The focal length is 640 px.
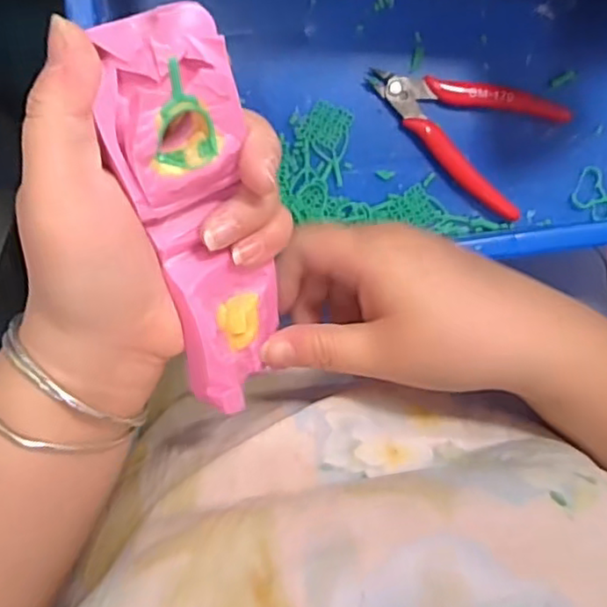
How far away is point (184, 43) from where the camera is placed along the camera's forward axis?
19.7cm

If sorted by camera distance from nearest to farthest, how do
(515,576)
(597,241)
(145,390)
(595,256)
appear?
(515,576) < (145,390) < (597,241) < (595,256)

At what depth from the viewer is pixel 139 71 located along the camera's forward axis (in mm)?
198

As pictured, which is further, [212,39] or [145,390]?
[145,390]

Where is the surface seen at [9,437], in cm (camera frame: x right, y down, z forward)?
(-10.0, 4.5, 22.5)

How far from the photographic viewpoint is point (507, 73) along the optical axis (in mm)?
380

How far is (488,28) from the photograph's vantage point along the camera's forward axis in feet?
1.227

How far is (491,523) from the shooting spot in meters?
0.215

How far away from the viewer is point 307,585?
0.199m

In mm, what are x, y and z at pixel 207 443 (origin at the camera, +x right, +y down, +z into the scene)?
(-44, 64, 303)

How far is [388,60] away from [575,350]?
0.208m

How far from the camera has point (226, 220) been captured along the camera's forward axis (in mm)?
228

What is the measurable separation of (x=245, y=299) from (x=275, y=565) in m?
0.099

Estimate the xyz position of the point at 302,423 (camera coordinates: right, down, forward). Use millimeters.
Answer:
(0, 52, 284)

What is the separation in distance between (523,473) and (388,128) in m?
0.224

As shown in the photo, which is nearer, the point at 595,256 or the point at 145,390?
the point at 145,390

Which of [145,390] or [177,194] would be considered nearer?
[177,194]

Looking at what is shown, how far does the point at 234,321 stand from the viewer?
25.3cm

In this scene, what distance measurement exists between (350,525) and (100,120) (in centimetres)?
15.4

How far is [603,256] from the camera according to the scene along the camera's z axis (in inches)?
18.69

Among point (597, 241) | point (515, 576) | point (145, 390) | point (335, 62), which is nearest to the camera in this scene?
point (515, 576)

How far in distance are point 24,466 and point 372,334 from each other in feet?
0.442
